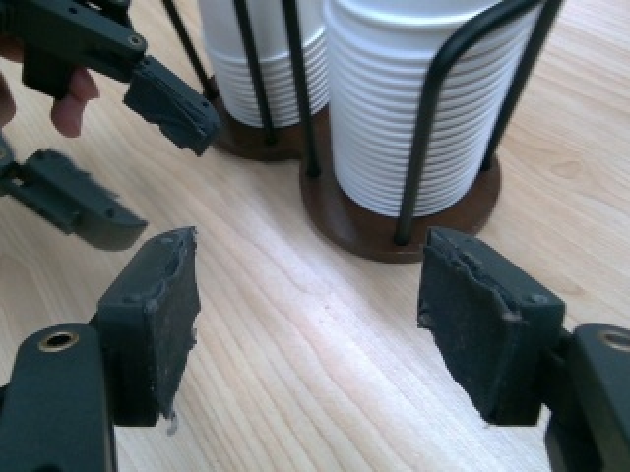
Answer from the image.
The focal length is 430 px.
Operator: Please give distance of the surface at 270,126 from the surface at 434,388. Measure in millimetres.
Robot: Somewhere around 163 mm.
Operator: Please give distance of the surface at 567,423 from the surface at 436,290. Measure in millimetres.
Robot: Somewhere around 34 mm.
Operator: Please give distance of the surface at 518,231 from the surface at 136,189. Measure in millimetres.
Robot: Somewhere around 225 mm.
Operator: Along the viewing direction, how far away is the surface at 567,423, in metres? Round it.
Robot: About 0.07 m.
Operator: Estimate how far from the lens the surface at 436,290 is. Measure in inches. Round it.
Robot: I'd estimate 4 in.
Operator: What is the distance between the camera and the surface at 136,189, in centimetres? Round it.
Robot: I'd estimate 27 cm.
